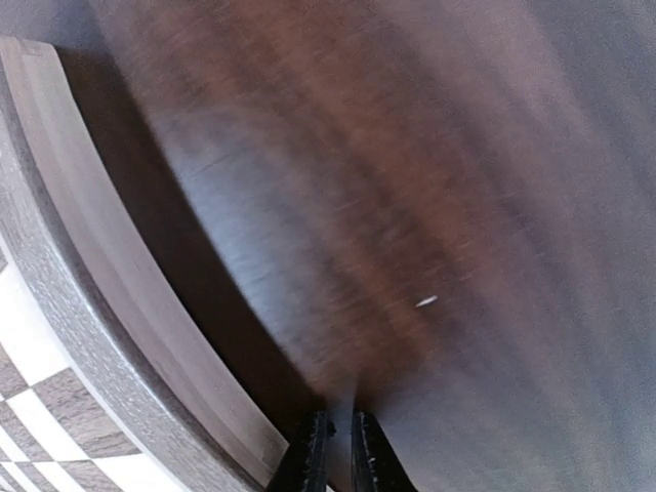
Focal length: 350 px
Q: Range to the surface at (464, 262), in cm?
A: Approx. 7.4 cm.
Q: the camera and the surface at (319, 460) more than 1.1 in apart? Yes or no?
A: Yes.
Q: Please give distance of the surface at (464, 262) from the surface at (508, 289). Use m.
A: Approx. 0.014 m.
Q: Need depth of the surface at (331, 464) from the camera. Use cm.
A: Approx. 6.6 cm.
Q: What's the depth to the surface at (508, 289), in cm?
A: Approx. 7.5 cm.
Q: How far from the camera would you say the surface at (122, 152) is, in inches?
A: Approx. 2.8 in.
